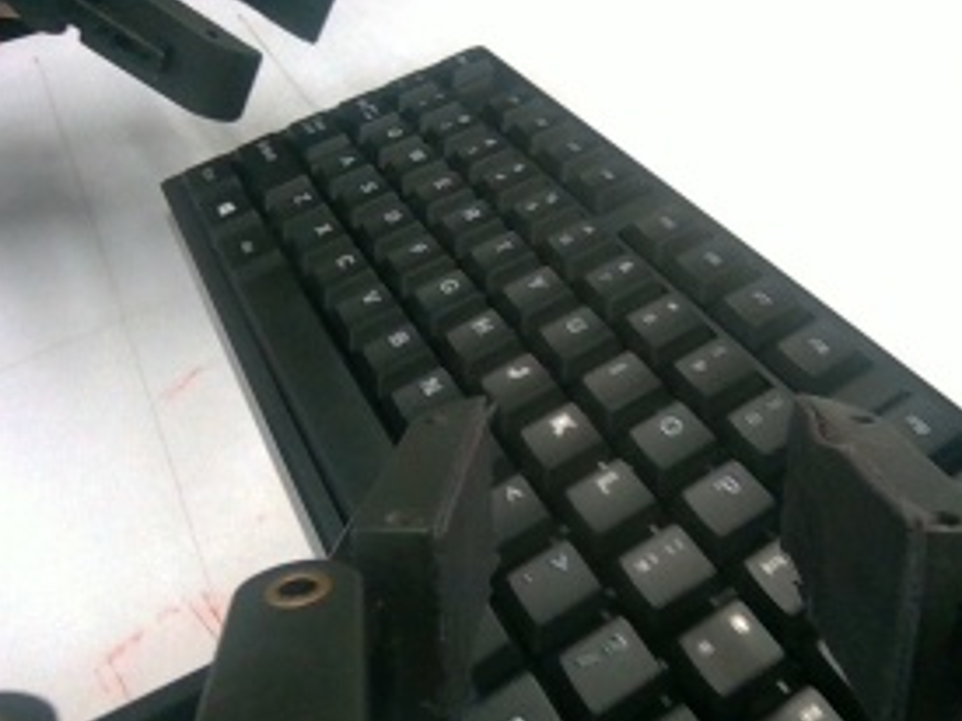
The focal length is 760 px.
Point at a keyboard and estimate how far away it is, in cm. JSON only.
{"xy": [446, 253], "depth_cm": 20.7}
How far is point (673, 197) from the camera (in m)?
0.216
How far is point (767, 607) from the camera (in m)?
0.136
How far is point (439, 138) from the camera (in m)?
0.245
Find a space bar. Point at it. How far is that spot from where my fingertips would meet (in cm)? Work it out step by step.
Where the fingertips would meet: pixel (632, 459), depth ~ 11.2 cm
Space bar: pixel (348, 442), depth ~ 17.2 cm
Forward = object depth - fingertip depth = 17.2 - 11.2 = 6.0 cm
Right of the fingertips ~ -6.0 cm
Down from the fingertips ~ 0.0 cm
Distance = sqrt(forward**2 + right**2 + down**2) = sqrt(6.0**2 + (-6.0)**2 + 0.0**2) = 8.5 cm
